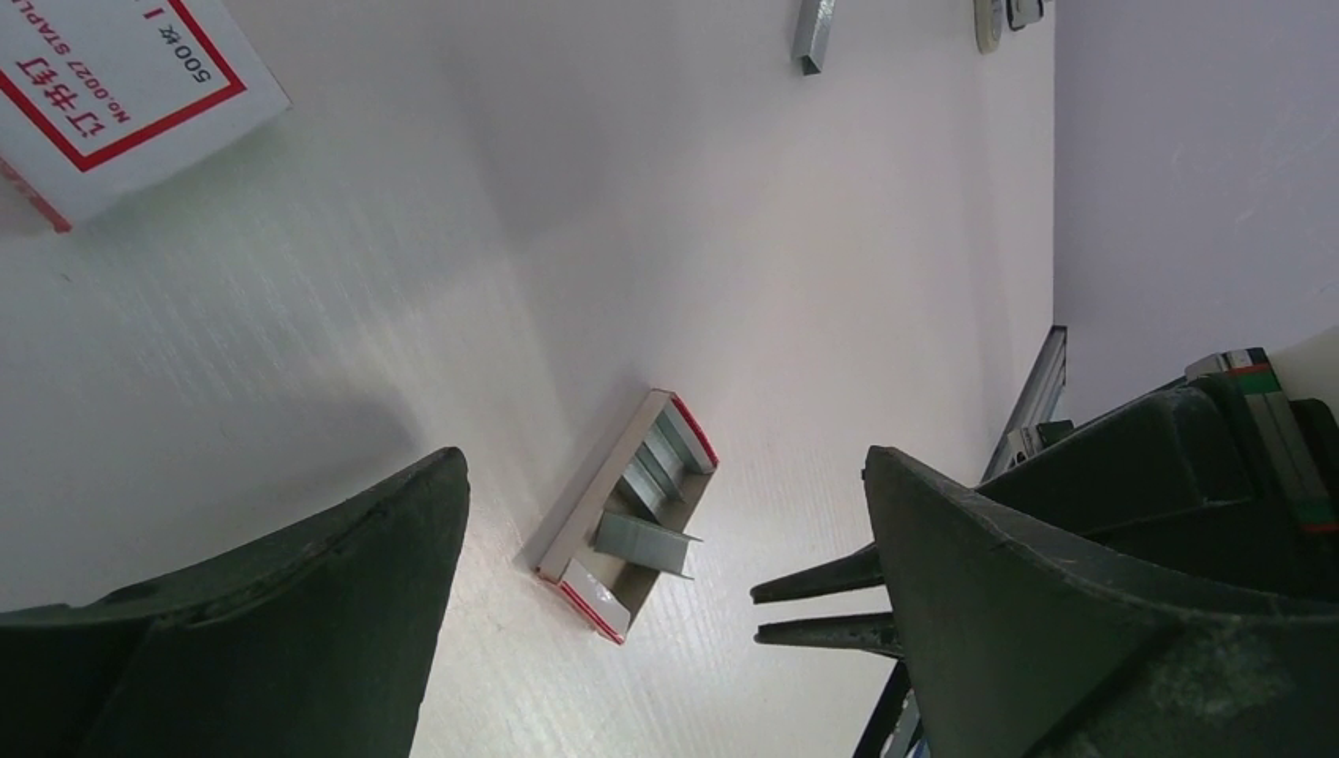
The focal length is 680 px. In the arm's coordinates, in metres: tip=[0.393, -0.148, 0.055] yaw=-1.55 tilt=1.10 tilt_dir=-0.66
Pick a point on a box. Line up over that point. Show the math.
Box: pixel (136, 82)
Going straight down, the gripper lands at: (526, 439)
Error right in the picture ≈ -0.083 m
Error up in the picture ≈ 0.067 m
Picture right, in the arm's axes = (cos(yaw), sin(yaw)) = (cos(-1.55), sin(-1.55)) = (0.021, -1.000)
Picture up, in the arm's axes = (-sin(yaw), cos(yaw)) = (1.000, 0.021)
Move = error right × picture right + error up × picture up = -0.083 × (0.021, -1.000) + 0.067 × (1.000, 0.021) = (0.065, 0.084) m
New position = tip + move = (0.393, -0.148) + (0.065, 0.084) = (0.458, -0.064) m
Length of the move = √(0.065² + 0.084²) = 0.106 m
Already lined up (within 0.02 m)? 0.106 ≥ 0.02, so no
